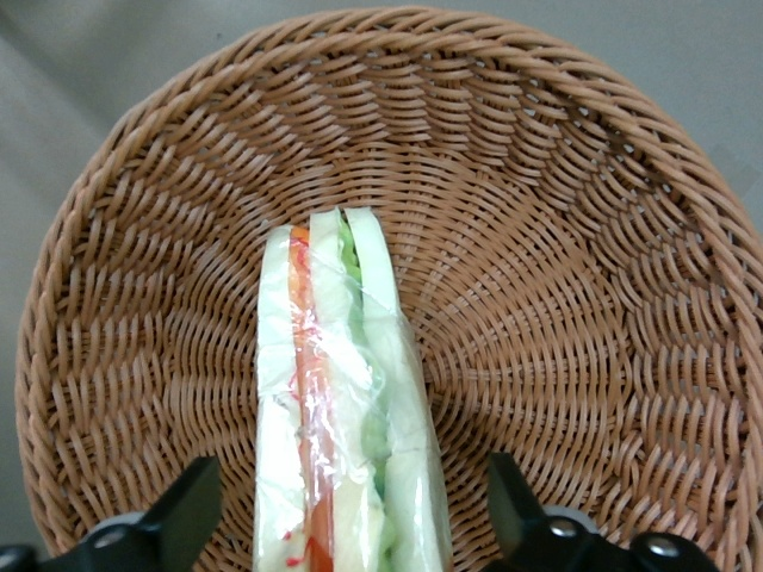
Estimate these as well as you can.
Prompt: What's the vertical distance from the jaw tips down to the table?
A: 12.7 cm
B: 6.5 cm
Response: B

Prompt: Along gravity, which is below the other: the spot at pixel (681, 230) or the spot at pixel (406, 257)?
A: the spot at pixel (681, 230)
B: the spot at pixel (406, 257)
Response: B

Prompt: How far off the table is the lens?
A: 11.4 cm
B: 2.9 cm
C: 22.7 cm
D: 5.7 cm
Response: C

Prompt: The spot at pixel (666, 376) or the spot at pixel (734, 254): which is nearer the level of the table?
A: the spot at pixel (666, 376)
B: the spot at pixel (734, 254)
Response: A

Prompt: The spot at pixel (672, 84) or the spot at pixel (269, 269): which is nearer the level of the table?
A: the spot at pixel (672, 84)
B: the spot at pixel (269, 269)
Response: A

